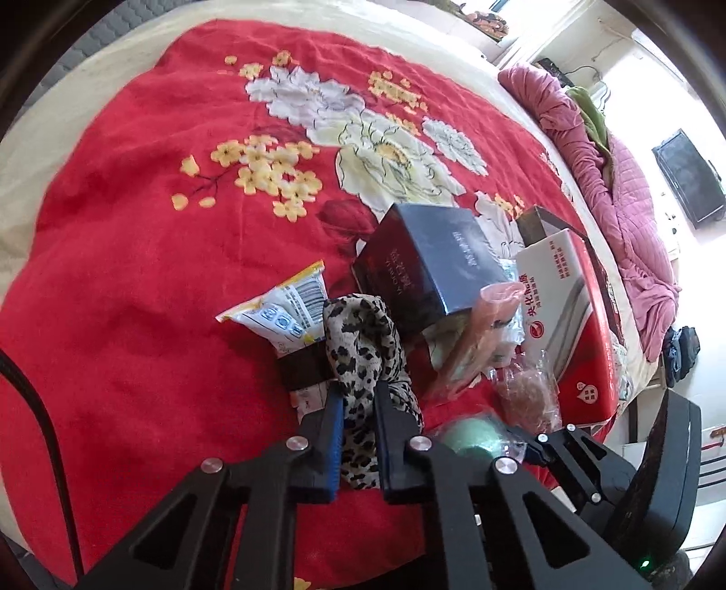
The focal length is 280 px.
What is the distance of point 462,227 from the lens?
6.69 inches

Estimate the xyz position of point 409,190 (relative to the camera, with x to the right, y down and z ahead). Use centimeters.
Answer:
(4.6, -11.9, 24.0)

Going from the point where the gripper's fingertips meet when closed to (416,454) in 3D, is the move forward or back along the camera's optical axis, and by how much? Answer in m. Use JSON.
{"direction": "back", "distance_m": 0.057}

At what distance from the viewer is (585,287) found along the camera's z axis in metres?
0.181

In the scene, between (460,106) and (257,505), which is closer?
(257,505)

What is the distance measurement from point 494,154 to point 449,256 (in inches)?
14.25

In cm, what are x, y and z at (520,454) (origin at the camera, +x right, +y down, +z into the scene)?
(9.8, 8.4, 13.5)

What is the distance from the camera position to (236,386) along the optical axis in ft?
0.450

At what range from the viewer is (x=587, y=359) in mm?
175

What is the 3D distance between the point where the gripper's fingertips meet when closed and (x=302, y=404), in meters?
0.034

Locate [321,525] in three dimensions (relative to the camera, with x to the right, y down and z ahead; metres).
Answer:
(-0.023, 0.122, 0.130)

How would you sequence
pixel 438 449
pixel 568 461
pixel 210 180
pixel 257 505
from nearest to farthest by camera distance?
pixel 257 505 → pixel 438 449 → pixel 568 461 → pixel 210 180

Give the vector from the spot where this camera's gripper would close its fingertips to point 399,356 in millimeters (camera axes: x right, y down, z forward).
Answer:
(20, -16, 5)

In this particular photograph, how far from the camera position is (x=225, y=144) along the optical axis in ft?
0.576

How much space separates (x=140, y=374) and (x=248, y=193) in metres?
0.139

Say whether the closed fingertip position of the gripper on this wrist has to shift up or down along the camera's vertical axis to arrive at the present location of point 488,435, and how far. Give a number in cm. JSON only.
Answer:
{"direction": "down", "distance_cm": 3.6}

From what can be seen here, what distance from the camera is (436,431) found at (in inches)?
6.46

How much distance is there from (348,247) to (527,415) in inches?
7.70

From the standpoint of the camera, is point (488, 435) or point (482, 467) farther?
point (488, 435)

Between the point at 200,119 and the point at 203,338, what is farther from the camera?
the point at 200,119

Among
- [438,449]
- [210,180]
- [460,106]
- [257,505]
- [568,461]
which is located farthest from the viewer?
[460,106]

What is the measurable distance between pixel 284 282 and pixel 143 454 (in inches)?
5.10

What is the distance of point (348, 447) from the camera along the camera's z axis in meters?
0.111

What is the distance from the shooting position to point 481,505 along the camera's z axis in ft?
0.212

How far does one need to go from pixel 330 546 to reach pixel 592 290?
28.5 cm

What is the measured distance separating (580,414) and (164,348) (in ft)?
1.012

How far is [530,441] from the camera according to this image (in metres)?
0.147
